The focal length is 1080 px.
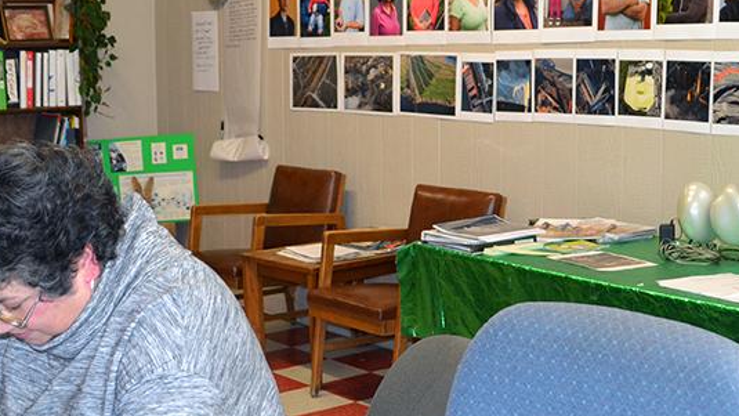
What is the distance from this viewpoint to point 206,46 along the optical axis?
659 cm

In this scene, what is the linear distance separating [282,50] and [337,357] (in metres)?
1.74

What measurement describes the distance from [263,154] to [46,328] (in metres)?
4.50

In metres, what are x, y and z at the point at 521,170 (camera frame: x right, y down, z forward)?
(0.66, -0.16, 4.63)

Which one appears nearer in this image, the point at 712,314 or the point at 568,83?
the point at 712,314

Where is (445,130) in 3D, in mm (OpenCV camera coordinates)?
(352, -358, 4988)

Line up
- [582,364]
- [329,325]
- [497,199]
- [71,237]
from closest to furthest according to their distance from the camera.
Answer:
[582,364], [71,237], [497,199], [329,325]

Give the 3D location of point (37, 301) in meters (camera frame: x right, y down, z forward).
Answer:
(-0.50, 0.14, 1.71)

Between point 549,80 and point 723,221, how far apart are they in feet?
4.03

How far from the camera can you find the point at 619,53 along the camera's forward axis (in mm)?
4152

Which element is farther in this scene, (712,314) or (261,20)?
(261,20)

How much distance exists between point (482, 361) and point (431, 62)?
374cm

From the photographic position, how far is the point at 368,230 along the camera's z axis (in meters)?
4.84

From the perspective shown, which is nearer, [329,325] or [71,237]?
[71,237]

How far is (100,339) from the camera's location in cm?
174

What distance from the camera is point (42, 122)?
6.79m

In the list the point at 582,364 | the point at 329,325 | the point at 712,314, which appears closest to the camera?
the point at 582,364

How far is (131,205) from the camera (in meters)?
1.85

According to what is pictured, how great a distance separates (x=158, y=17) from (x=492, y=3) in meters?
3.07

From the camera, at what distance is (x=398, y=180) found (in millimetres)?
5295

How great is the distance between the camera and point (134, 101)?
23.4 ft

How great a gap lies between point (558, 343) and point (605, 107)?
10.0 feet

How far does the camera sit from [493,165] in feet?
15.6
